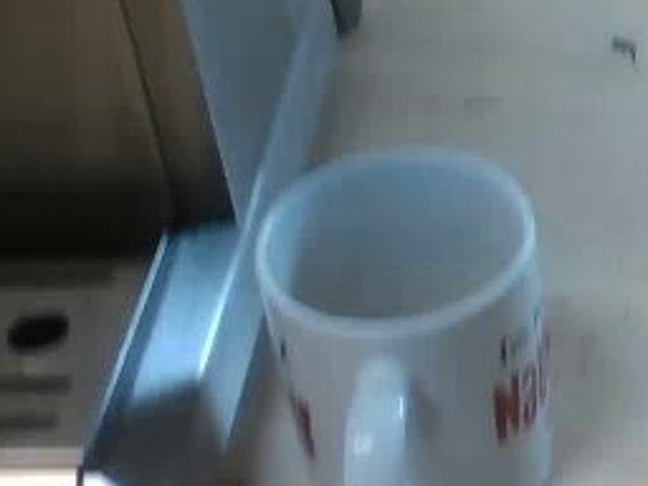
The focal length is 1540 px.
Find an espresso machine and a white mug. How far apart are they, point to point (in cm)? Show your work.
Espresso machine: at (24, 49), depth ≈ 48.4 cm
White mug: at (401, 284), depth ≈ 50.0 cm
Offset in the image plane ≈ 13.6 cm
Depth offset = 50.0 - 48.4 = 1.6 cm
Straight-line distance = sqrt(offset in the image plane^2 + depth offset^2) = sqrt(13.6^2 + 1.6^2) = 13.7 cm
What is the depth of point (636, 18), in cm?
71.1
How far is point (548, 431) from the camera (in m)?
0.500
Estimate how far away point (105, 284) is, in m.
0.500
